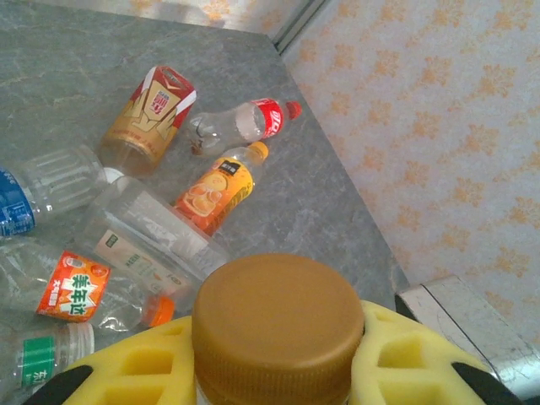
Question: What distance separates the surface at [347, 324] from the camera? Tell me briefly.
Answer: Estimated at 7.1 centimeters.

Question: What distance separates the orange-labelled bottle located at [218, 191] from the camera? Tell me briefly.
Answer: Estimated at 39.6 centimeters.

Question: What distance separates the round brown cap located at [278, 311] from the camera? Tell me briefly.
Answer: Estimated at 7.3 centimeters.

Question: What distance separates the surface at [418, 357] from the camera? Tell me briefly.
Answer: Estimated at 6.5 centimeters.

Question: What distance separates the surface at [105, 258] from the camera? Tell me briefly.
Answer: Estimated at 32.8 centimeters.

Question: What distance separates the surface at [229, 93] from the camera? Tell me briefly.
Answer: Estimated at 57.2 centimeters.

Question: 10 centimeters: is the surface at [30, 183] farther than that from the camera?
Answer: yes

